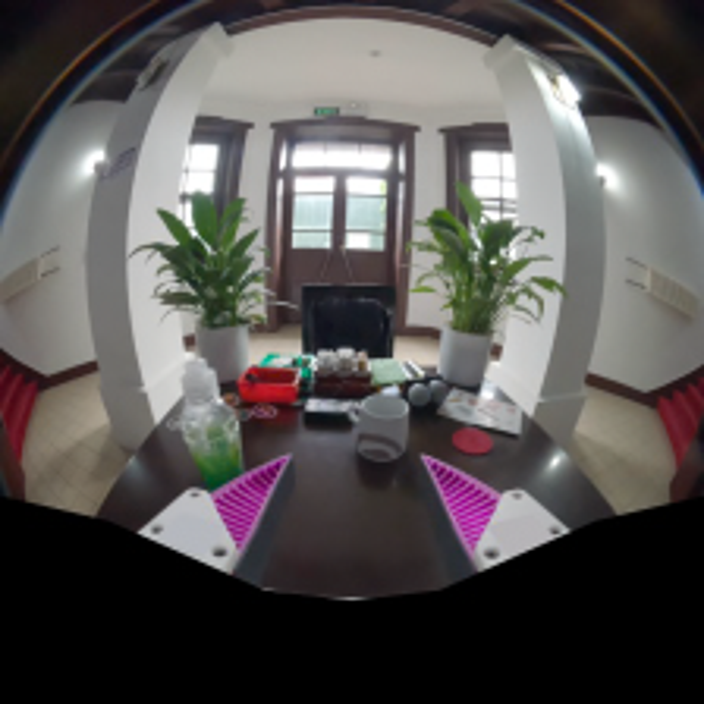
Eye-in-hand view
**The white cup at pixel 381,422 — depth?**
About 434 mm.

**The leafy green plant at pixel 469,290 — depth?**
About 700 mm.

**The bottle at pixel 212,429 — depth?**
About 261 mm.

**Length of the white cup at pixel 381,422 (longest side)?**
Best guess, 115 mm.

**Straight-line distance, the white cup at pixel 381,422 to the leafy green plant at pixel 469,290?**
Roughly 475 mm in a straight line.

